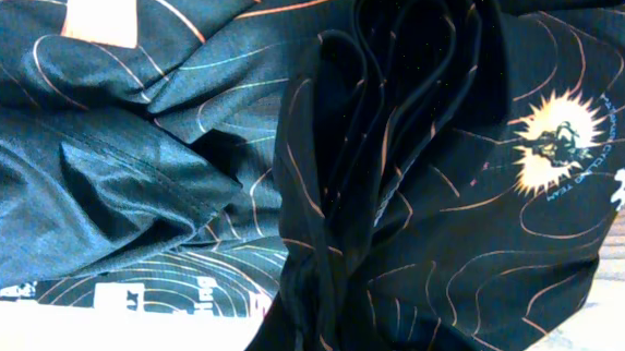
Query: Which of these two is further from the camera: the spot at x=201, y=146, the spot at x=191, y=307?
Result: spot at x=191, y=307
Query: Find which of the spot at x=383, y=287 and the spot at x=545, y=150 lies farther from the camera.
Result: spot at x=383, y=287
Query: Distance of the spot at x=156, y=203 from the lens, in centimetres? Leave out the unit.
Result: 14.4
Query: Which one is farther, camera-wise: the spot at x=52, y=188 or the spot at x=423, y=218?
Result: spot at x=423, y=218
